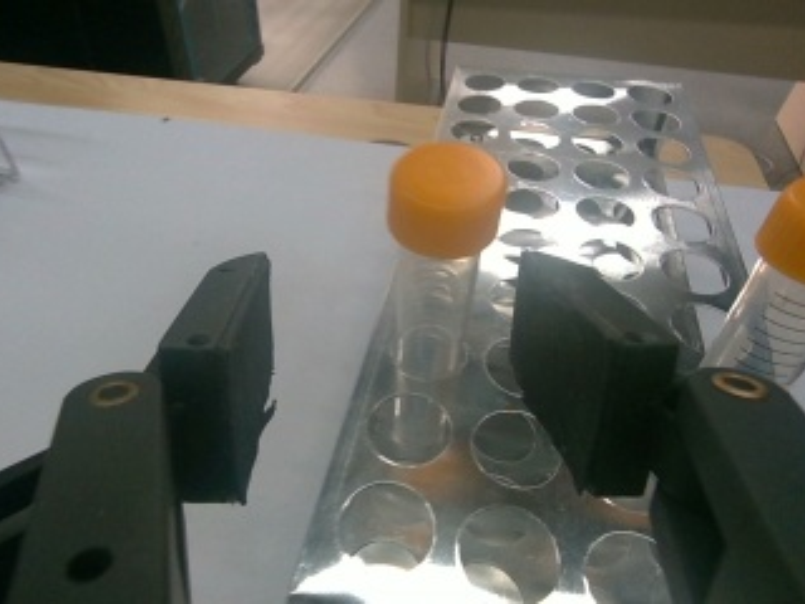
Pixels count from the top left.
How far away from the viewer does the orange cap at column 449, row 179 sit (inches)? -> 3.7 inches.
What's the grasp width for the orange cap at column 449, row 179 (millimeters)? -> I'd estimate 19 millimeters.
